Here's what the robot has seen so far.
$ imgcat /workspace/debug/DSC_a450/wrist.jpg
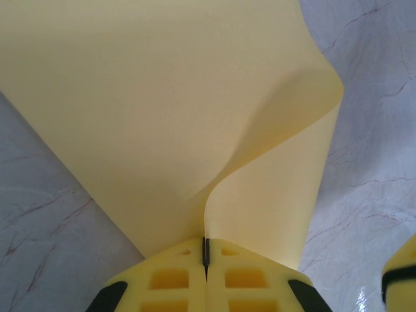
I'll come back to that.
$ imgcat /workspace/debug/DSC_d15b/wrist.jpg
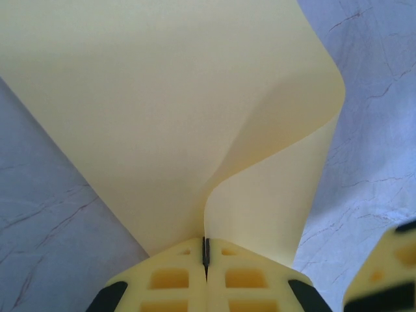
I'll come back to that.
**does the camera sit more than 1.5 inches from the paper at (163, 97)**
yes

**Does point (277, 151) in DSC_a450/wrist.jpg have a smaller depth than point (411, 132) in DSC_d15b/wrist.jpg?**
yes

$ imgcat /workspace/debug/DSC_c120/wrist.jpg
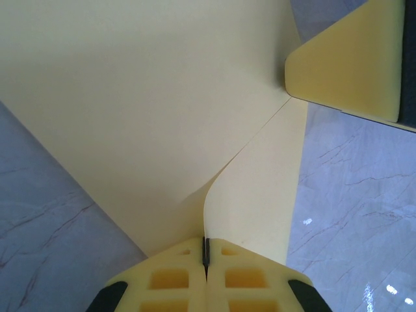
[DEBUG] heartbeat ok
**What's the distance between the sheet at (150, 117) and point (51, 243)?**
1.7 inches

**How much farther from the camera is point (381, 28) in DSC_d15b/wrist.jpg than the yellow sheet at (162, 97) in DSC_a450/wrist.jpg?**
2.6 inches

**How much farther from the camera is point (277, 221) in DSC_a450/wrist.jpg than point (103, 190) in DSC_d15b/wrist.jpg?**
1.6 inches

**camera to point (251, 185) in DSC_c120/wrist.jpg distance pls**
4.1 inches

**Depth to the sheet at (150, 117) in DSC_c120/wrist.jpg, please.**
3.0 inches

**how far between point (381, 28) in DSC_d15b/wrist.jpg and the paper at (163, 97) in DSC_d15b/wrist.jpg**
5.5 inches

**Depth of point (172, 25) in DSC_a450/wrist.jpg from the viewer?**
2.9 inches

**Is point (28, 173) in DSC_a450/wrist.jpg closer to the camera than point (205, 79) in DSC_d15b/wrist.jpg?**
yes

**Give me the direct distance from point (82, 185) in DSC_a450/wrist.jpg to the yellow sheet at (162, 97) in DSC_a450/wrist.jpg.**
1.3 inches

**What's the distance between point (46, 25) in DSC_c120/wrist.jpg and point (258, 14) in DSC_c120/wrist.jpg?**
2.7 inches

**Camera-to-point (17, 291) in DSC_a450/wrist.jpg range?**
2.6 inches

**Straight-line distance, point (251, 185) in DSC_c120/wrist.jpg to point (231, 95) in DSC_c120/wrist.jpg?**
1.5 inches

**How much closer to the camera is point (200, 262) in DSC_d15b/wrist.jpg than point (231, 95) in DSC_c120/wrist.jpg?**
0.8 inches

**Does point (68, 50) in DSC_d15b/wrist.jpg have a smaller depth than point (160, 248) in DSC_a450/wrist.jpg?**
yes

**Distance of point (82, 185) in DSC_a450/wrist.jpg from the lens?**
2.7 inches

